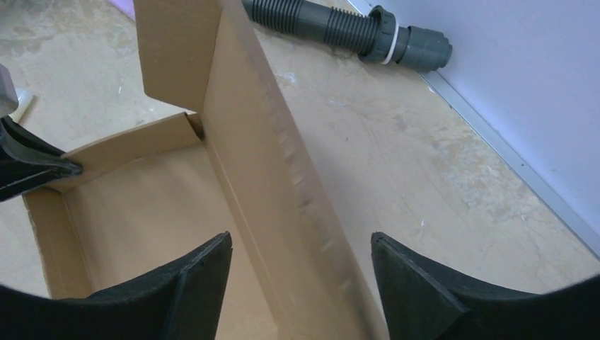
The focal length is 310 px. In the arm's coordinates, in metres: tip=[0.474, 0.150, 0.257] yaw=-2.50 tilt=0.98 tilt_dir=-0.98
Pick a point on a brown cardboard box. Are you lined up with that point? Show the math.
Brown cardboard box: at (173, 187)
Going straight down, the gripper lands at: (289, 226)
Gap right in the picture ≈ -0.146 m
Gap up in the picture ≈ 0.049 m
Picture right, in the arm's axes = (cos(yaw), sin(yaw)) = (cos(-2.50), sin(-2.50)) = (-0.801, -0.598)
Picture up, in the arm's axes = (-sin(yaw), cos(yaw)) = (0.598, -0.801)
Move = gap right × picture right + gap up × picture up = -0.146 × (-0.801, -0.598) + 0.049 × (0.598, -0.801) = (0.146, 0.048) m
New position = tip + move = (0.474, 0.150) + (0.146, 0.048) = (0.620, 0.198) m
Length of the move = √(0.146² + 0.048²) = 0.154 m
Lined up (within 0.02 m)? 0.154 ≥ 0.02, so no
